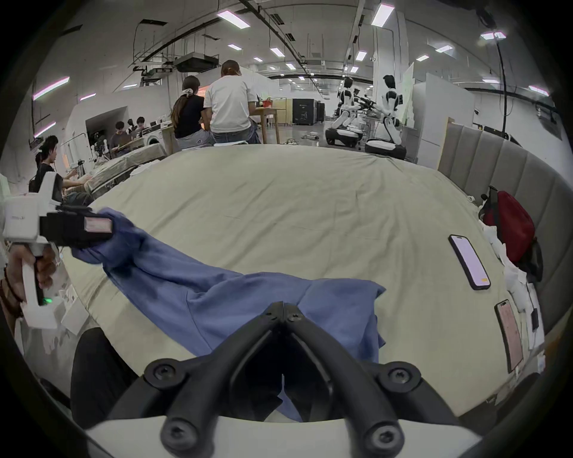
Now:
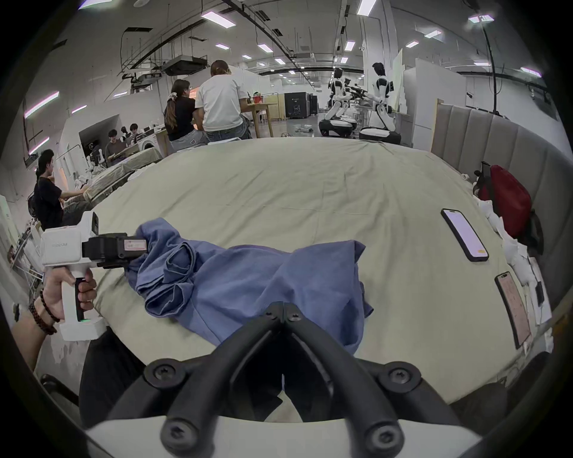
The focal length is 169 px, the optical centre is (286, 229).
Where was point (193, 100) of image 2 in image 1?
[202, 99]
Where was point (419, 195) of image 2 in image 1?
[428, 219]
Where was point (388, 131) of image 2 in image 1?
[393, 144]
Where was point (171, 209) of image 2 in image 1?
[175, 215]
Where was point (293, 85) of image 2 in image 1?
[301, 91]
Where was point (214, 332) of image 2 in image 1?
hidden
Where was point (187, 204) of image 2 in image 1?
[192, 212]
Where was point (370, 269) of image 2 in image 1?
[382, 299]
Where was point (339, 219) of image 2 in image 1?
[352, 243]
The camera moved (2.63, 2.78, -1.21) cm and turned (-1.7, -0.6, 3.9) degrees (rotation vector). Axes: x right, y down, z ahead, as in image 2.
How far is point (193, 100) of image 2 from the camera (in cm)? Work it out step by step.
In image 1: (202, 99)
Lens distortion: too large to triangulate
Depth by eye ≈ 114.9 cm
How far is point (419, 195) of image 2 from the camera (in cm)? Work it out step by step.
In image 1: (428, 219)
Lens distortion: too large to triangulate
Depth by eye ≈ 36.0 cm
